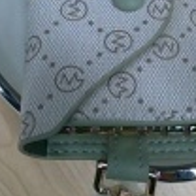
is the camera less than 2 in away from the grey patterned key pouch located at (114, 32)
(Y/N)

N

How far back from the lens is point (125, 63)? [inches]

I'd estimate 4.7 in.

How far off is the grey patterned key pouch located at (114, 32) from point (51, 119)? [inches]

Looks like 1.2 in.

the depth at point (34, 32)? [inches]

5.0 in or so.

